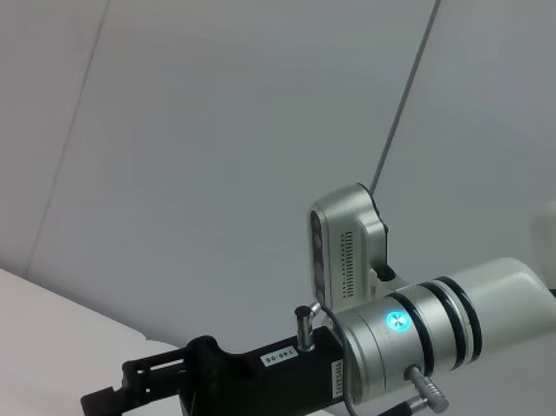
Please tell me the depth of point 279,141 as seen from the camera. 87.8 centimeters
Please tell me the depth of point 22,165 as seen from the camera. 98.4 centimeters
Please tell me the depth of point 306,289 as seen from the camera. 85.8 centimeters
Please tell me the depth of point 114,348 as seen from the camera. 81.3 centimeters
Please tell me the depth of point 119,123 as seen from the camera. 94.4 centimeters
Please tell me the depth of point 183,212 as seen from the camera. 91.4 centimeters
